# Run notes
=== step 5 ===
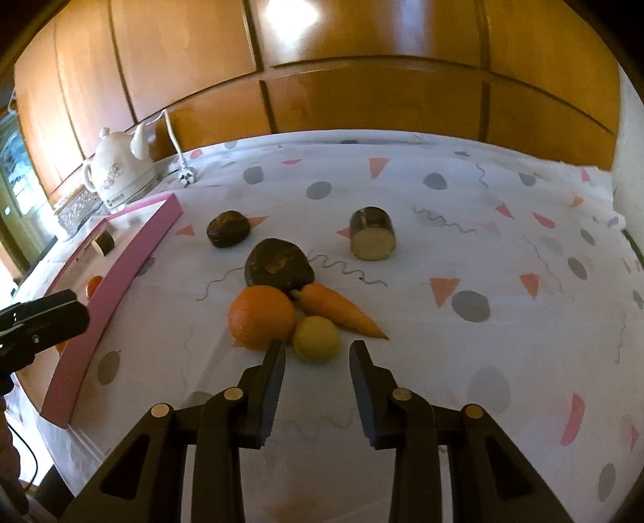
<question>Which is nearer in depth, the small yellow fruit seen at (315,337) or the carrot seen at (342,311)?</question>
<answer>The small yellow fruit</answer>
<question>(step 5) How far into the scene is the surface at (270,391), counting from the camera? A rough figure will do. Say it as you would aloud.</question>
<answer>Eight centimetres</answer>
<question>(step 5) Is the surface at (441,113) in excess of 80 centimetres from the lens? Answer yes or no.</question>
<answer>No</answer>
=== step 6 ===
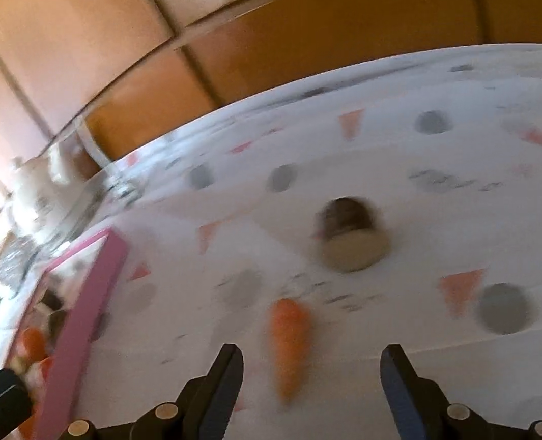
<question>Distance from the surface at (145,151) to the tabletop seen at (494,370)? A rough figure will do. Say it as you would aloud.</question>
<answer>Fifty-one centimetres</answer>
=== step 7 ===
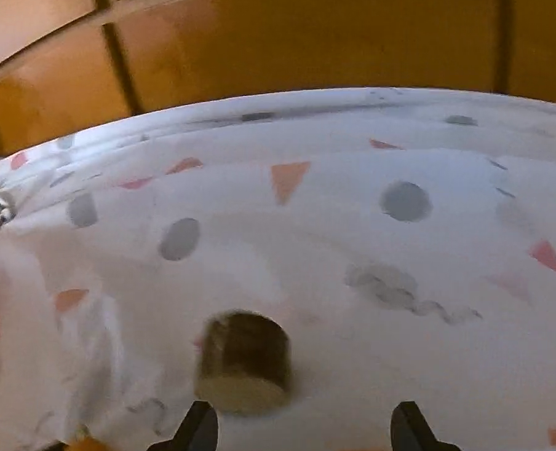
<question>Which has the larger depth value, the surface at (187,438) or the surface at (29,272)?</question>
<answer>The surface at (29,272)</answer>
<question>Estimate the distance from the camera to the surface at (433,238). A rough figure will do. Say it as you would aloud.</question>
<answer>Twenty centimetres</answer>
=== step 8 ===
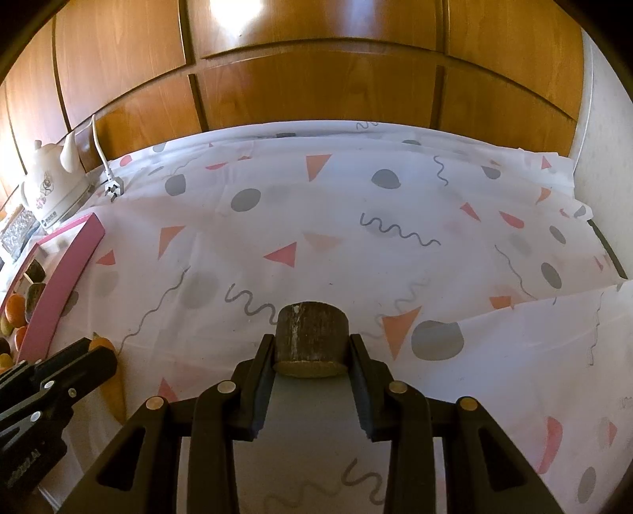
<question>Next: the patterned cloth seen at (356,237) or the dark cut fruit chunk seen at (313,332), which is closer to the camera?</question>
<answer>The dark cut fruit chunk</answer>
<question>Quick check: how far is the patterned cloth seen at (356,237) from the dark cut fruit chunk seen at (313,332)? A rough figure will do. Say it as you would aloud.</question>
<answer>Ten centimetres</answer>
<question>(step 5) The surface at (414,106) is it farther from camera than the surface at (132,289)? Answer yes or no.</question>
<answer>Yes</answer>
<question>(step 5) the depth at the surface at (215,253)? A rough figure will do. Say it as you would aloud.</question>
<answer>Twenty-two centimetres</answer>
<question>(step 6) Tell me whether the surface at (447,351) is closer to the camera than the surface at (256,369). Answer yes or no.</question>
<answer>Yes</answer>
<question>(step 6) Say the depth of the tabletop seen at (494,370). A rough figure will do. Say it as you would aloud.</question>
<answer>Nine centimetres</answer>
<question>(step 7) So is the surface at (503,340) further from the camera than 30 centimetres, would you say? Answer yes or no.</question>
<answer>No</answer>
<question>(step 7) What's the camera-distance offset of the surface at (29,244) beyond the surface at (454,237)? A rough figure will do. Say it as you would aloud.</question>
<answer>Six centimetres</answer>
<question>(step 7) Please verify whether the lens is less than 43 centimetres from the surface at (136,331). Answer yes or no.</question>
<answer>Yes</answer>
